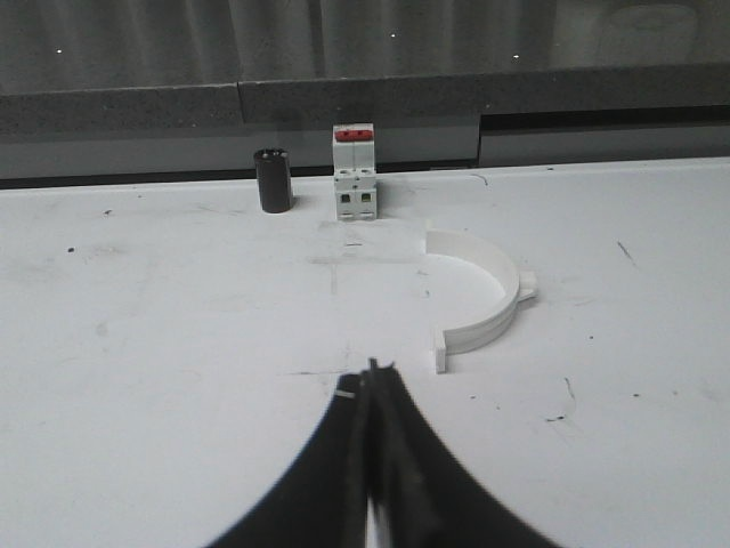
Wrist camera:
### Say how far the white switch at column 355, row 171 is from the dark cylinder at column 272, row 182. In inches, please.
2.9

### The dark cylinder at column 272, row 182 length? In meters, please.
0.056

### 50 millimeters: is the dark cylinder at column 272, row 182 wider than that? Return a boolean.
False

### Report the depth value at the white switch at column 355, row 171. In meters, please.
0.469

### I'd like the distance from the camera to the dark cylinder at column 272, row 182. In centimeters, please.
48.7

